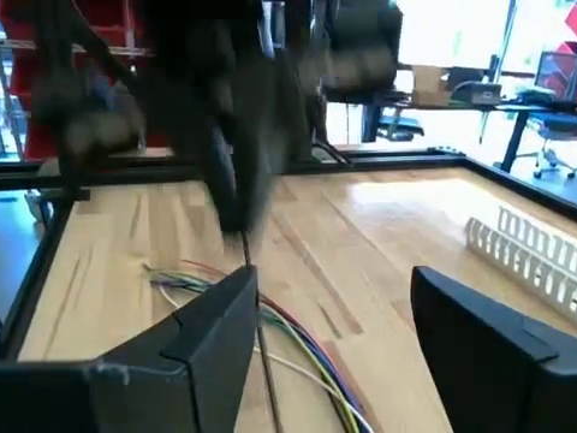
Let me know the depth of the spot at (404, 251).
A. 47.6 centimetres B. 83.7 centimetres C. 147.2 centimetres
A

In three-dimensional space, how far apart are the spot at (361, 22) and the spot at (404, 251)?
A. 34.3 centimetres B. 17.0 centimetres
A

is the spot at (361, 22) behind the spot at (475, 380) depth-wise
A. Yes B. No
A

